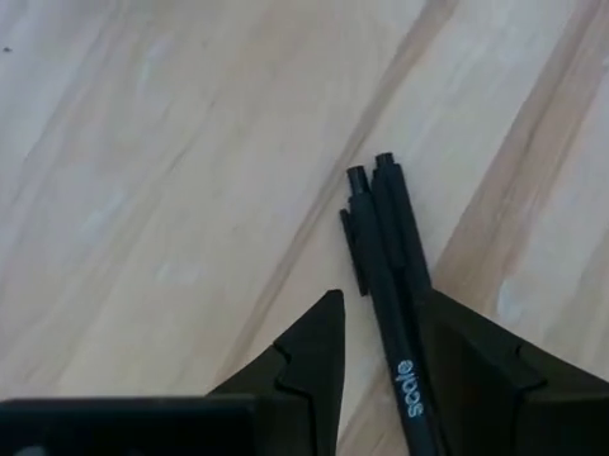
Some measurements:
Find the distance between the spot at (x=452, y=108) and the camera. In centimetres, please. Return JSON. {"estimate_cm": 14.1}
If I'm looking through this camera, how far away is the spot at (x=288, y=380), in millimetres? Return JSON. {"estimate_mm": 62}
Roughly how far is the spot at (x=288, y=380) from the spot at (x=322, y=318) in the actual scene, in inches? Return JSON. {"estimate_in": 1.0}
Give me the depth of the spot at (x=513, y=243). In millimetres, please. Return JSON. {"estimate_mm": 137}
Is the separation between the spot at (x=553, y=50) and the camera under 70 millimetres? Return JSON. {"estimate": false}
